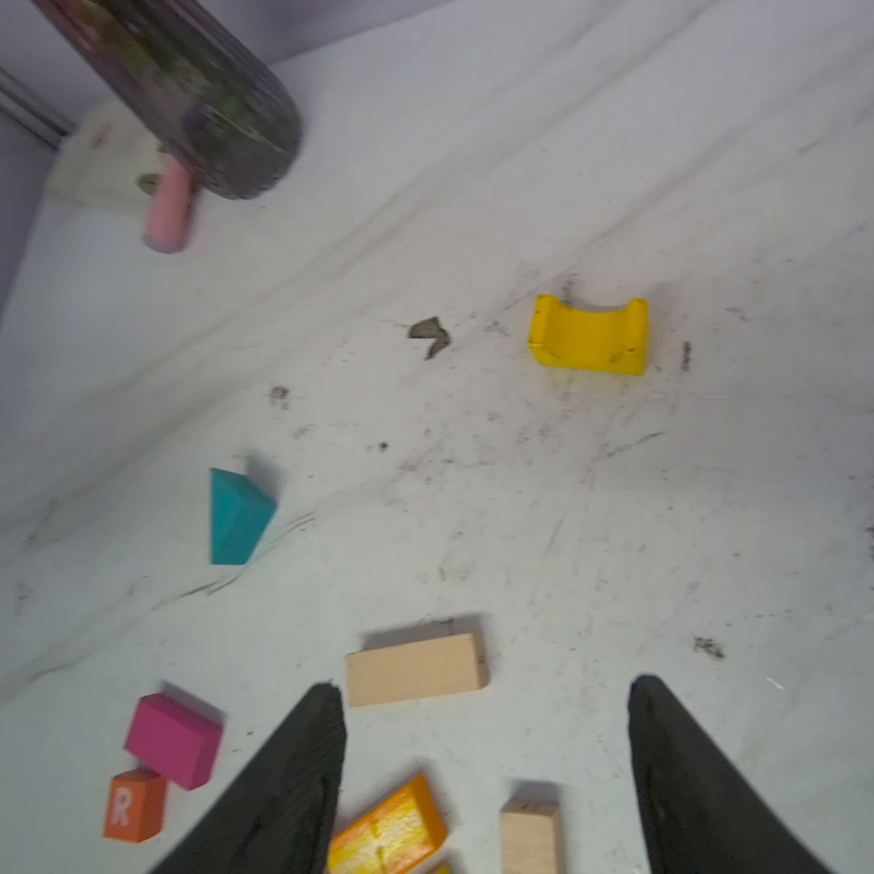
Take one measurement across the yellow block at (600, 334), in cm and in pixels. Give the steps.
Real size ≈ 5.9 cm
Endpoints: (530, 330), (646, 337)
Apparent size = √((646 − 530)² + (337 − 330)²) = 116 px
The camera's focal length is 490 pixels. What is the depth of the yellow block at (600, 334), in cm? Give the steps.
Distance from the camera = focal length × real size ÷ apparent size = 490 × 5.9 ÷ 116 = 24.9 cm
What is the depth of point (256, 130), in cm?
38.4
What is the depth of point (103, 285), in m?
0.482
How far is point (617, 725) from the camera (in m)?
0.225
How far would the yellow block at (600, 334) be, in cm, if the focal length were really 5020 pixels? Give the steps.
Distance from the camera = focal length × real size ÷ apparent size = 5020 × 5.9 ÷ 116 = 255.3 cm
